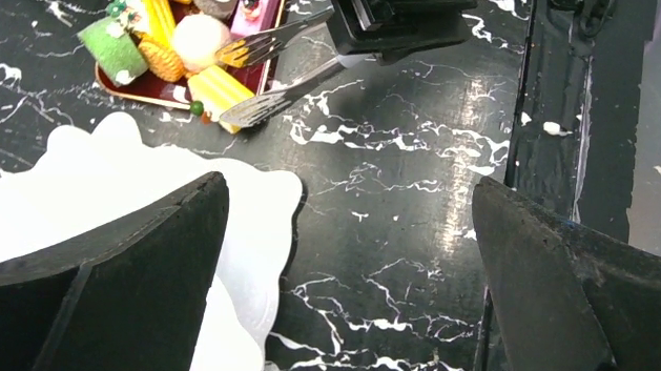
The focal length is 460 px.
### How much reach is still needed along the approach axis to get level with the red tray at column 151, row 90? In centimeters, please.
23 cm.

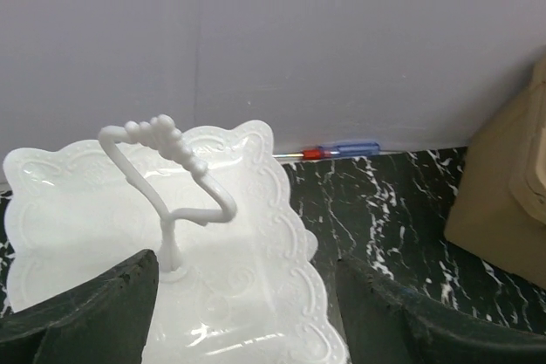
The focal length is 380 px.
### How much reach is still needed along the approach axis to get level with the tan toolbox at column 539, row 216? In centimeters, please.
15 cm.

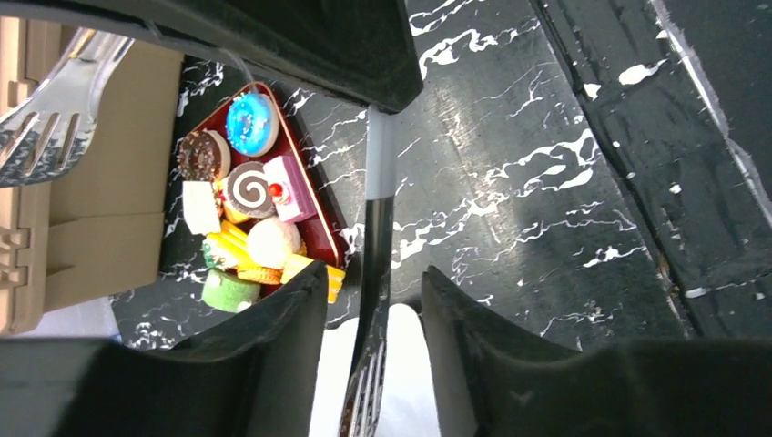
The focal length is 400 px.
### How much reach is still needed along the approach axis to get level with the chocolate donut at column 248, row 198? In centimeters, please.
20 cm.

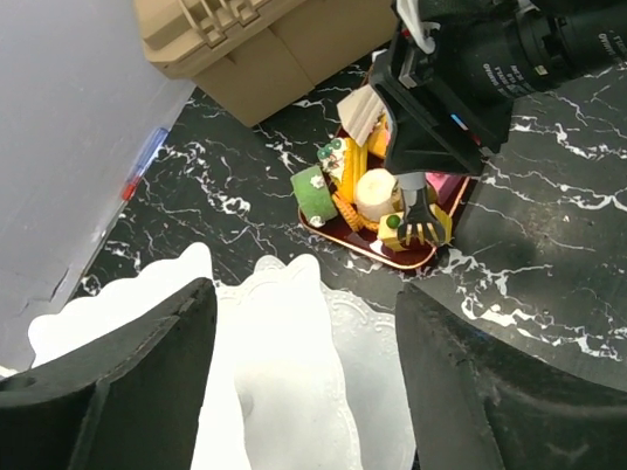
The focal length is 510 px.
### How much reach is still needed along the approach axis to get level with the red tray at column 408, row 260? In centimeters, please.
22 cm.

